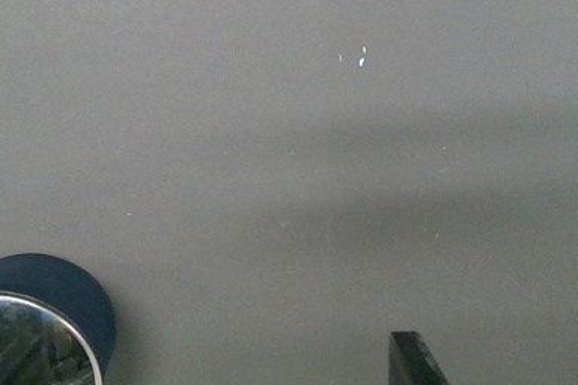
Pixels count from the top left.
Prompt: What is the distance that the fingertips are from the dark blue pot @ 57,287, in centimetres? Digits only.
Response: 40.4

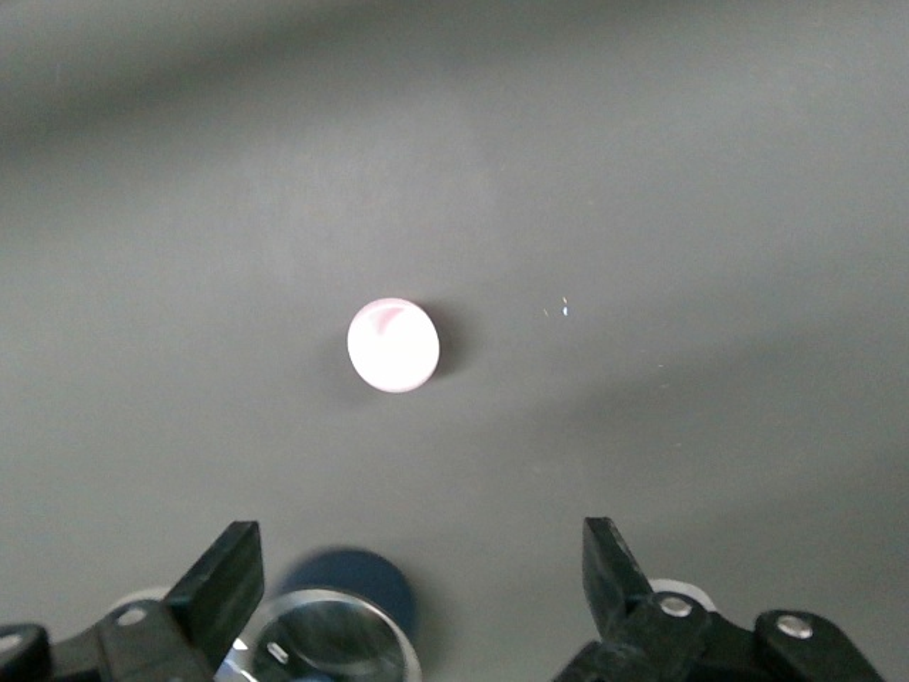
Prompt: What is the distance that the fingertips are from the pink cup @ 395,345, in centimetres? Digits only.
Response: 34.8

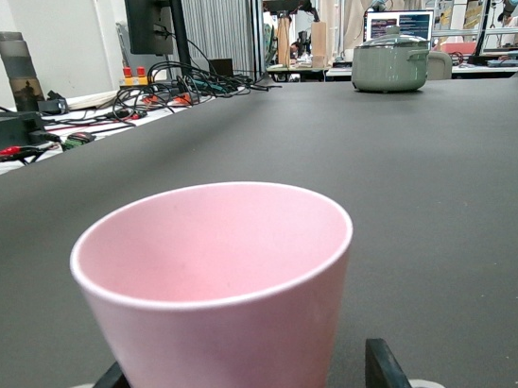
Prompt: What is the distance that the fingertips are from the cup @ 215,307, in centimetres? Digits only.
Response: 10.4

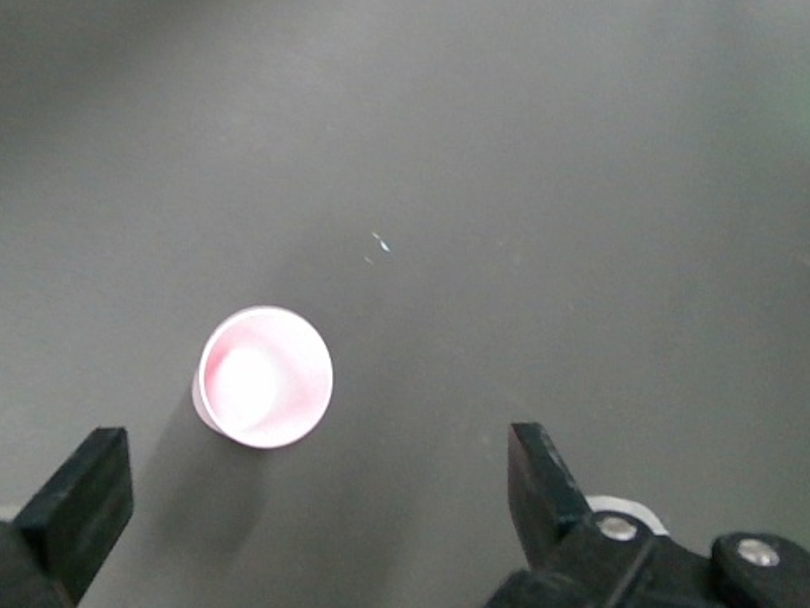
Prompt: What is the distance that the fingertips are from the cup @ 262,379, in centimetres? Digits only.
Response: 25.2

